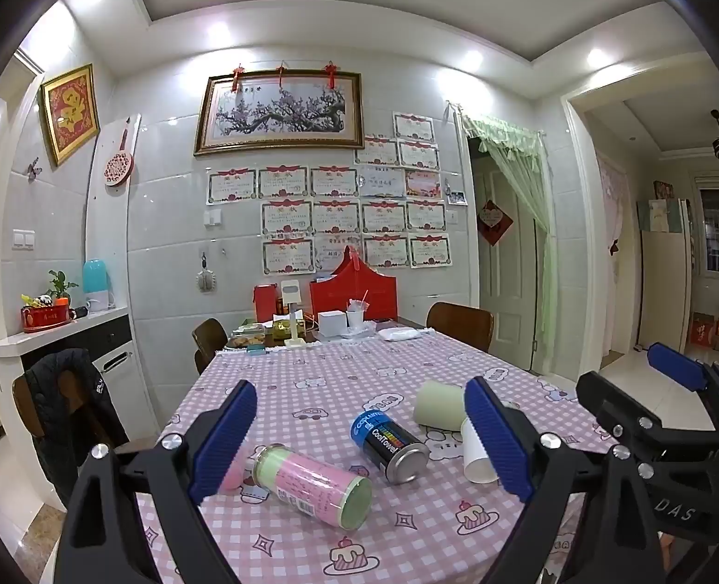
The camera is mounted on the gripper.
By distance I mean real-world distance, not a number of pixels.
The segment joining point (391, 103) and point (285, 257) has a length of 118.4cm.
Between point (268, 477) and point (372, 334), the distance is 81.4cm.
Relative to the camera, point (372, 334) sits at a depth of 106.2cm.
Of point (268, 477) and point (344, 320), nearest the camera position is point (268, 477).
